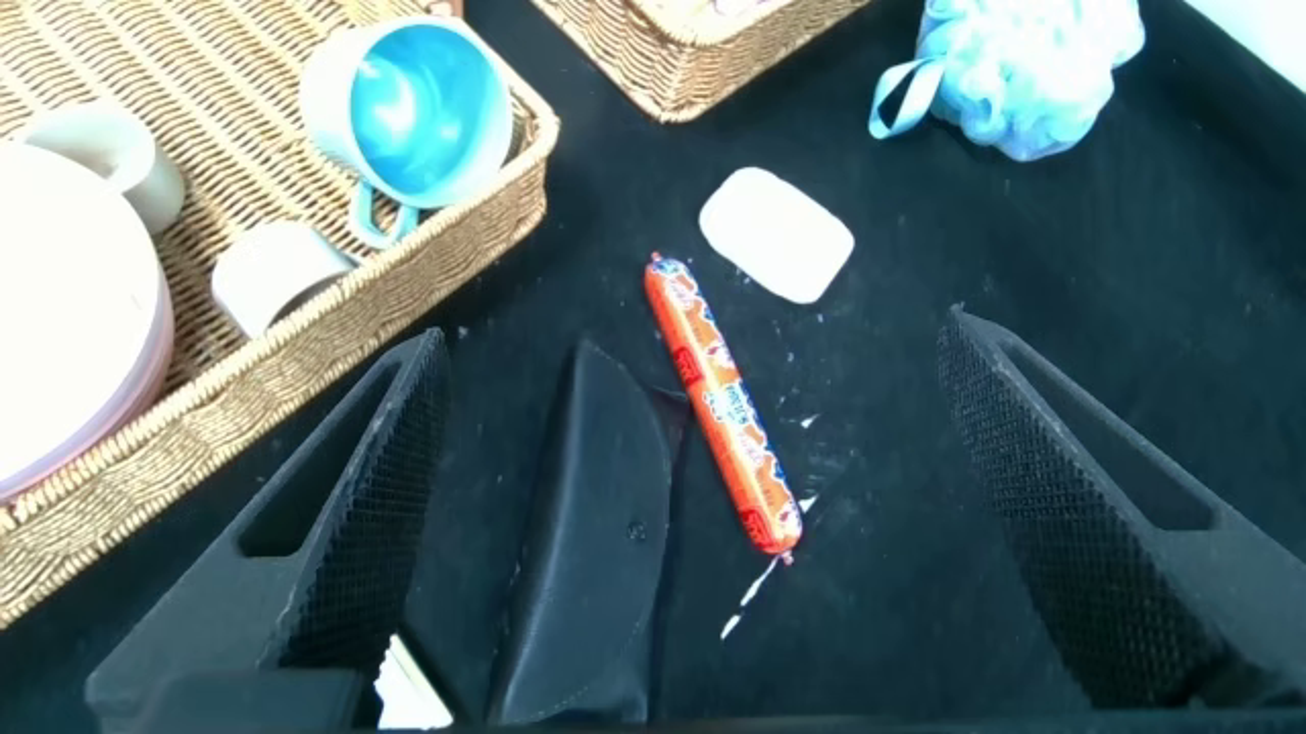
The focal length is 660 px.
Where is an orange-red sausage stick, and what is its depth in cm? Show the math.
Pixel: (700, 355)
Edges: (699, 417), (750, 395)
Apparent size = sqrt((750 - 699)^2 + (417 - 395)^2) = 56 px
Physical size: about 2.8 cm
Distance = focal length * physical size / apparent size = 660 * 2.8 / 56 = 33.0 cm
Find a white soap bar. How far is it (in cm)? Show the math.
Pixel: (772, 231)
Edges: (717, 190), (833, 277)
Apparent size = sqrt((833 - 717)^2 + (277 - 190)^2) = 145 px
Physical size: about 8.8 cm
Distance = focal length * physical size / apparent size = 660 * 8.8 / 145 = 40.1 cm
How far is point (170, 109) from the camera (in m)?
0.353
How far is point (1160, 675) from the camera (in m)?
0.074
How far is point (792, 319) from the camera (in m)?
0.386
